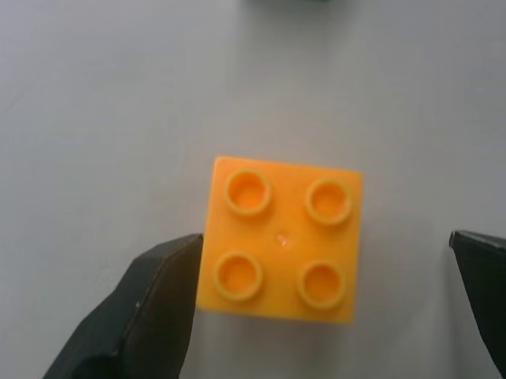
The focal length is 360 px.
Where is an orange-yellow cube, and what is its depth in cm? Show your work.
Location: (281, 257)
Edge pixels: (205, 232), (358, 248)
Span in the image = √((358 - 205)² + (248 - 232)²) = 154 px
True span ≈ 3.4 cm
Distance from the camera = focal length × true span / span in the image = 360 × 3.4 / 154 = 7.9 cm
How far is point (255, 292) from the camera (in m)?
0.076
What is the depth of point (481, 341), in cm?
10.3
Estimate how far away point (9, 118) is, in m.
0.114
